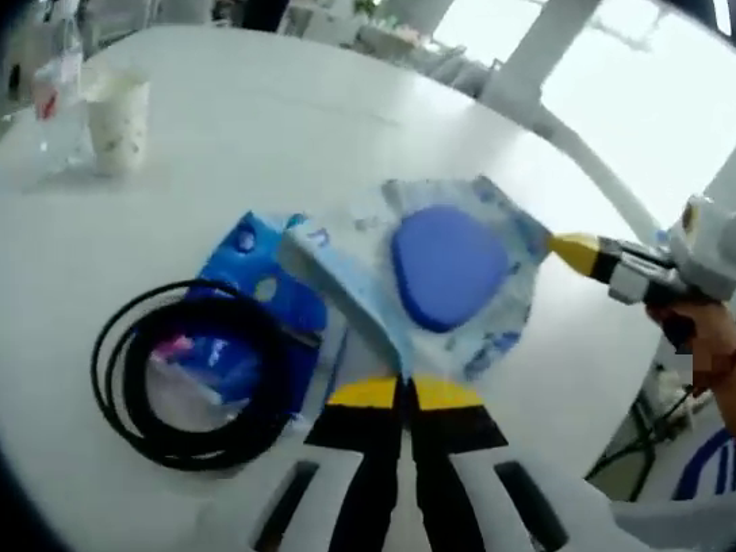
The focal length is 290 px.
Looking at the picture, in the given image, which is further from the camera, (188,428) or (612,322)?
(612,322)

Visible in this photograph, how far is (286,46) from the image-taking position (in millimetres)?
573

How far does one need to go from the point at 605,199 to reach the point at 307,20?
293.0cm

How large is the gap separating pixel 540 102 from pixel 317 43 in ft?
4.29

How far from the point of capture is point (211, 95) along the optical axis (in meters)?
0.30

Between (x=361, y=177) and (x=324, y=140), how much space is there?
0.261 feet

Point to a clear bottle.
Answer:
[45, 100]

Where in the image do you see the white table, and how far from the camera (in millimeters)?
(227, 141), 257 millimeters

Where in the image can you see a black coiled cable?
(180, 378)

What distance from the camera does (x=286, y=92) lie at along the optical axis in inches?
14.81

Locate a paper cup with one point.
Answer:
(117, 121)

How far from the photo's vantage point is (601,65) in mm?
1293

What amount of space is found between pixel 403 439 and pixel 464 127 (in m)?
0.69

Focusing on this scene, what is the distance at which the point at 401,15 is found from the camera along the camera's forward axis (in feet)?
11.60

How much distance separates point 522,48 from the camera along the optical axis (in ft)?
6.28

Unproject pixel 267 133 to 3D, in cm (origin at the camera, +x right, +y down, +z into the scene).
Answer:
(-12.2, -16.2, 29.1)

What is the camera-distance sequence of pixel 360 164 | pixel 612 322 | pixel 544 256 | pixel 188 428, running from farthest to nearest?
pixel 612 322, pixel 360 164, pixel 544 256, pixel 188 428

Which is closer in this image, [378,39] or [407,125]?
[407,125]

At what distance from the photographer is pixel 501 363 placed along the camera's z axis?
0.22m

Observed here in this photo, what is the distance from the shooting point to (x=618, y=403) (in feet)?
0.78

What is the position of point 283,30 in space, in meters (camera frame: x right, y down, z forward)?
(-0.937, -2.372, 1.978)

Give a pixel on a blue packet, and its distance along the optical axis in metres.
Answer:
(257,283), 0.173 metres
